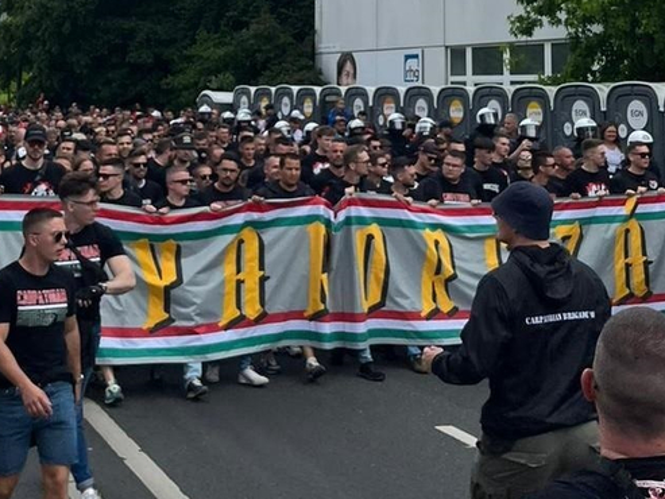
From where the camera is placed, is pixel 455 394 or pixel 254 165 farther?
pixel 254 165

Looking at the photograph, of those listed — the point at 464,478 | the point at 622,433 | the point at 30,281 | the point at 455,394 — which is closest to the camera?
the point at 622,433

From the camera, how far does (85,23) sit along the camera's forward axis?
49.3 metres

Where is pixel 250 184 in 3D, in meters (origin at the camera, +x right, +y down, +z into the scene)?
(-0.82, -0.65, 13.46)

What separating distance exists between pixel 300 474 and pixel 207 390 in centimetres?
225

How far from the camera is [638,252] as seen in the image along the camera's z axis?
11943mm

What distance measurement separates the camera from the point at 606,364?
9.35ft

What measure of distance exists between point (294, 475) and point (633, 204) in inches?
211

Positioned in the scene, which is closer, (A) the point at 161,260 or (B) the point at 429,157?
(A) the point at 161,260

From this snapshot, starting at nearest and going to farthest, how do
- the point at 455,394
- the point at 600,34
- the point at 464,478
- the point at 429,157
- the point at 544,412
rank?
the point at 544,412 → the point at 464,478 → the point at 455,394 → the point at 429,157 → the point at 600,34

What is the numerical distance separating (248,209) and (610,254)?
11.1 ft

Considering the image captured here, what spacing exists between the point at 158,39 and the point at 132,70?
1747 mm

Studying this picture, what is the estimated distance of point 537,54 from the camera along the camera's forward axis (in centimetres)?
3137

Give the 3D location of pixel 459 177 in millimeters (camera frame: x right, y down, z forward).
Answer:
(1082, -616, 11538)

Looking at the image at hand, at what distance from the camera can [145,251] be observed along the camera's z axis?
10116 mm

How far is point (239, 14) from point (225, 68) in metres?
3.45

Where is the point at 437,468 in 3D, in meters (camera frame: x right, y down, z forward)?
(0.61, 1.27, 7.82)

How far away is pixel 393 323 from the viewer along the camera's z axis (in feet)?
35.2

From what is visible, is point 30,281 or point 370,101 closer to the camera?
point 30,281

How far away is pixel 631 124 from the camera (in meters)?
19.5

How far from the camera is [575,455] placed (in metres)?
4.69

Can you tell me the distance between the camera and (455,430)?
8.74 meters

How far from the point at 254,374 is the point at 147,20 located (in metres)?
40.8
